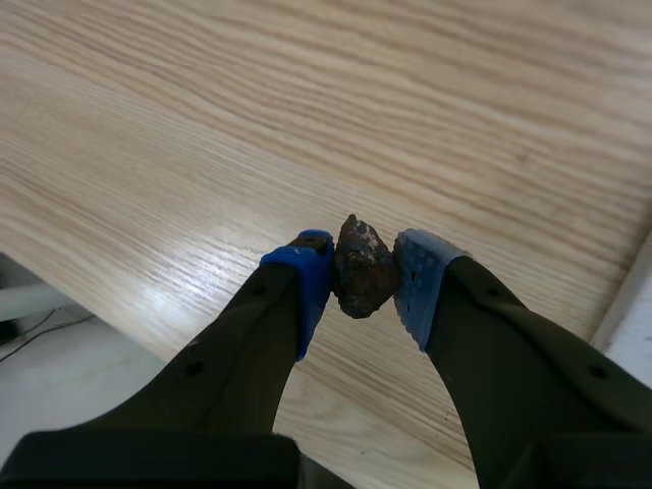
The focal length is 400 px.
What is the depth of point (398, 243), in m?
0.136
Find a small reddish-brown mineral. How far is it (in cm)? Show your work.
Pixel: (368, 279)
Opposite edges: (364, 223), (367, 315)
Span in the image = √((367 − 364)² + (315 − 223)²) = 92 px
Real span ≈ 3.1 cm
Depth = focal length × real span ÷ span in the image = 400 × 3.1 ÷ 92 = 13.5 cm
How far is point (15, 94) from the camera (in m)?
0.228
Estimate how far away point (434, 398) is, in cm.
15.0
